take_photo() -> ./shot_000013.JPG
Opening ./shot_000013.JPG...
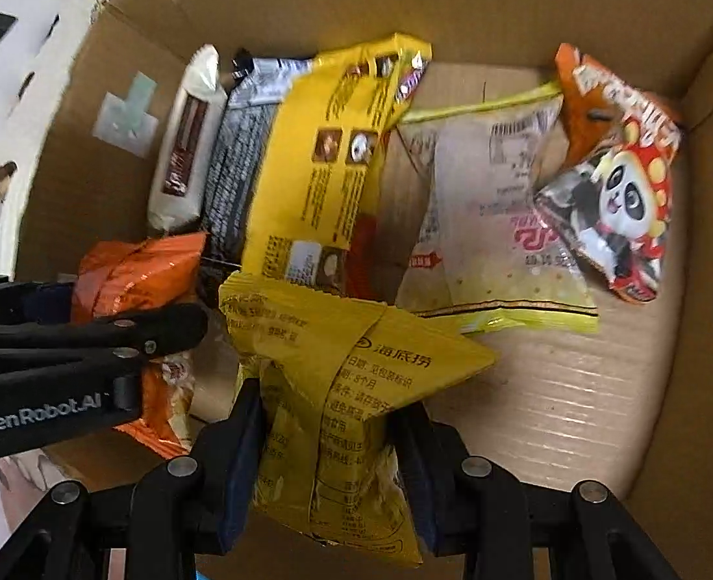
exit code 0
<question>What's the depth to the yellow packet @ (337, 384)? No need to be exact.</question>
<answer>About 4 in.</answer>
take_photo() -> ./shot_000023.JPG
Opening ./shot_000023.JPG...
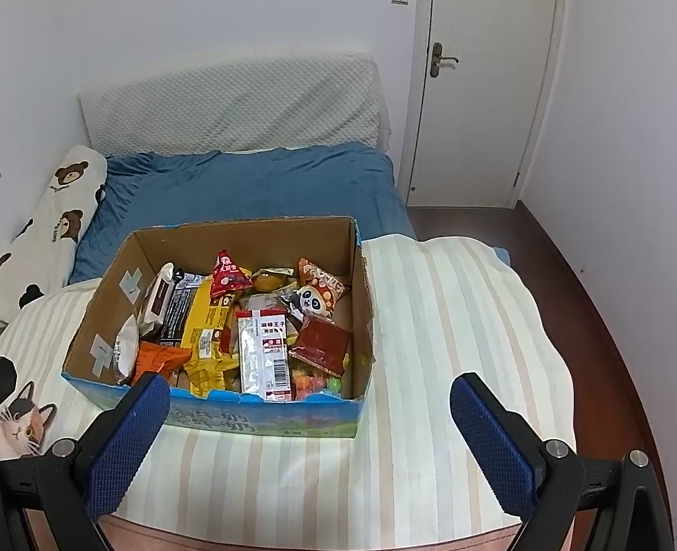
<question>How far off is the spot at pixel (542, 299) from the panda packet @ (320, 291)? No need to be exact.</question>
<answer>About 57 in.</answer>
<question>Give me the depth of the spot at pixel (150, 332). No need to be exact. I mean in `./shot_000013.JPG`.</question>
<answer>About 5 in.</answer>
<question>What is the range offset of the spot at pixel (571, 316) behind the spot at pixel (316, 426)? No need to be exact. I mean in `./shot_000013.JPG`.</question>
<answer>About 2 in.</answer>
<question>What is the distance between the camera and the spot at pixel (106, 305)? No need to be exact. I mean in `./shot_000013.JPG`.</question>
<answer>About 5 in.</answer>
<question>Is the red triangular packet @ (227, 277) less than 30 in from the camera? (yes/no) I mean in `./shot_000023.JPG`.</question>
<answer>Yes.</answer>
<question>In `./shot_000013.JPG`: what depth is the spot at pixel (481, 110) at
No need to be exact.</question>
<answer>About 7 in.</answer>
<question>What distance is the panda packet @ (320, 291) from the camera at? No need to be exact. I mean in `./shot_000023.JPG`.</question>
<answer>About 18 in.</answer>
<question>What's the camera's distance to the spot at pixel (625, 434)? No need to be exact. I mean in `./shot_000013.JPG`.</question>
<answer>About 6 in.</answer>
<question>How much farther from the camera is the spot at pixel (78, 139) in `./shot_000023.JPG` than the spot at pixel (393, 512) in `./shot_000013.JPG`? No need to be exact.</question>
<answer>45 in.</answer>
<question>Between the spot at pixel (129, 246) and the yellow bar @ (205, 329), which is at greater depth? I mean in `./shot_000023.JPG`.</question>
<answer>The spot at pixel (129, 246).</answer>
